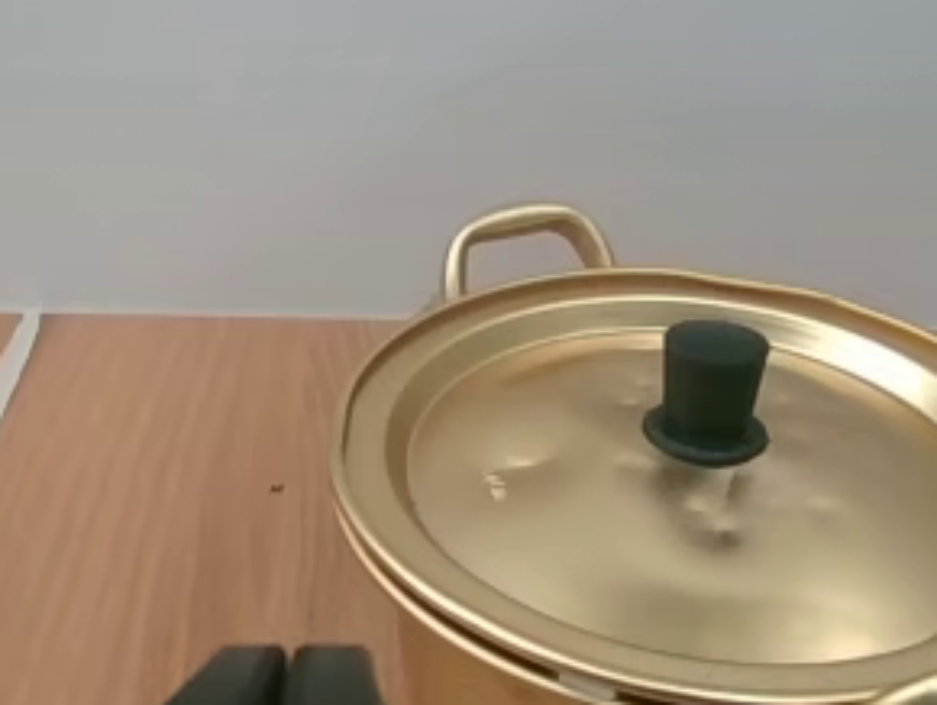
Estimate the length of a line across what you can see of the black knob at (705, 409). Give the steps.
Physical span ≈ 3.3 cm
Opposite edges: (704, 467), (709, 318)
Span in pixels = √((709 − 704)² + (467 − 318)²) = 149 px
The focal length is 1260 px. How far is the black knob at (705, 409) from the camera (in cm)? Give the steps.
Depth = focal length × physical span / span in pixels = 1260 × 3.3 / 149 = 27.9 cm
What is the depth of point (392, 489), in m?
0.274
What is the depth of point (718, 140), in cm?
45.7
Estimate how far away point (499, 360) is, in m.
0.330
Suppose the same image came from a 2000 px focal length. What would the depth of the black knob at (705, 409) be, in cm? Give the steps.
Depth = focal length × physical span / span in pixels = 2000 × 3.3 / 149 = 44.3 cm
